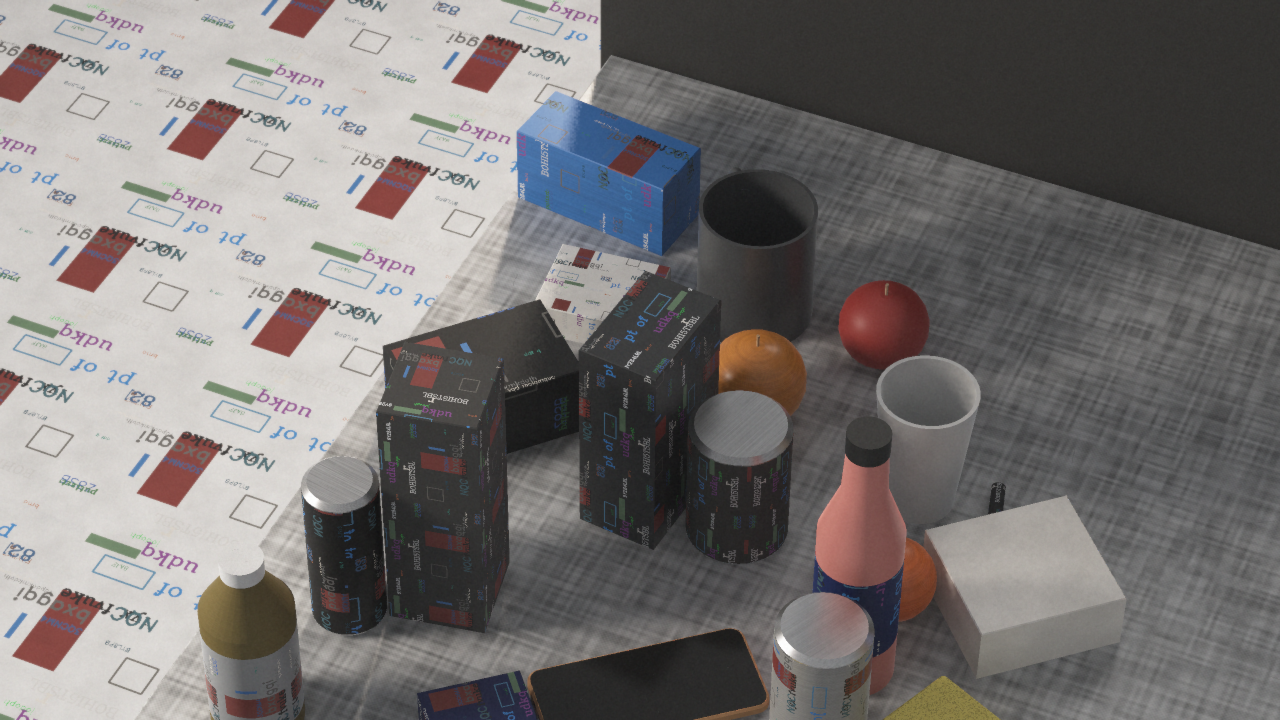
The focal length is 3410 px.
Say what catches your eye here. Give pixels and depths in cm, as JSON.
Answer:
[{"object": "bottle", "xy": [865, 540], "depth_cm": 224.9}]

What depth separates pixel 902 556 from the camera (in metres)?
2.279

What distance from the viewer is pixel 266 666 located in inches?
88.94

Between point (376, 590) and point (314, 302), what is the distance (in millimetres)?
1580

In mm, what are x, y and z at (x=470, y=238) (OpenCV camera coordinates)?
(-199, -143, 4000)

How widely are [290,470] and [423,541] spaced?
140.9 centimetres

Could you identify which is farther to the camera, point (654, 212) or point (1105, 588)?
point (654, 212)

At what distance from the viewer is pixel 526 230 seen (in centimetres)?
269.3

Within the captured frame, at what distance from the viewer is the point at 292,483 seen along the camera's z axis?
3.714 m

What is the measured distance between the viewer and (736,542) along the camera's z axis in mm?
2419

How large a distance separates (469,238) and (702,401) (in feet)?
5.248

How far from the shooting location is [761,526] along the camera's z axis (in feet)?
7.915

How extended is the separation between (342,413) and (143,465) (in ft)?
0.748

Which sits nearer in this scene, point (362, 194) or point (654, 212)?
point (654, 212)

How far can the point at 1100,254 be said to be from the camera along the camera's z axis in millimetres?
2679

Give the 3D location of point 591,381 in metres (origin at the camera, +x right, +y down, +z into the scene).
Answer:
(-0.034, 0.015, 2.365)

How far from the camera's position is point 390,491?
2.311 m

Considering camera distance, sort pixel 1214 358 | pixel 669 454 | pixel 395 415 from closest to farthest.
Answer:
pixel 395 415 → pixel 669 454 → pixel 1214 358
